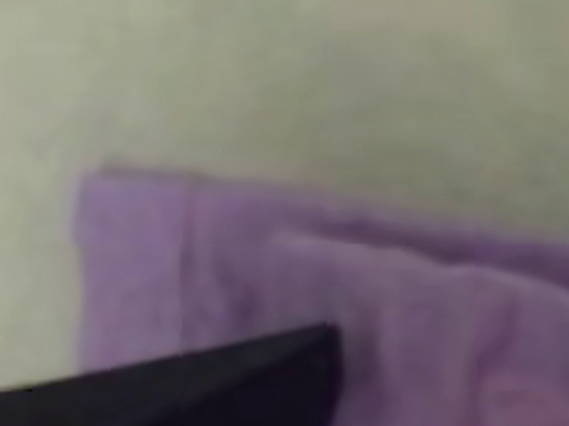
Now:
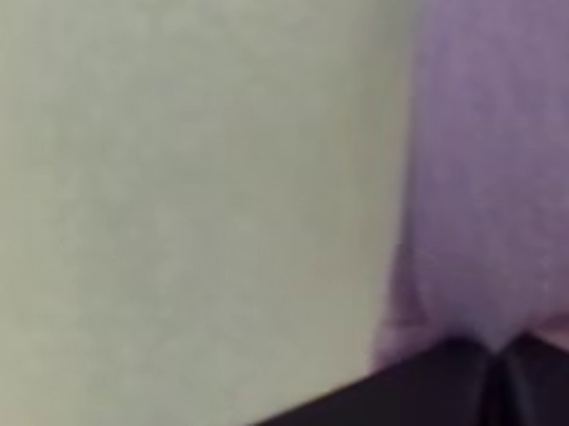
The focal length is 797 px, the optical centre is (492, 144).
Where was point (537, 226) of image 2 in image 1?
out of view
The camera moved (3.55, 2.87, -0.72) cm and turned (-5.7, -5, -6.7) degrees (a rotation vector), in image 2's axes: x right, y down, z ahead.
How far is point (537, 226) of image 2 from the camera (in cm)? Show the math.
In image 1: out of view, so can't triangulate
Depth ≈ 14.5 cm
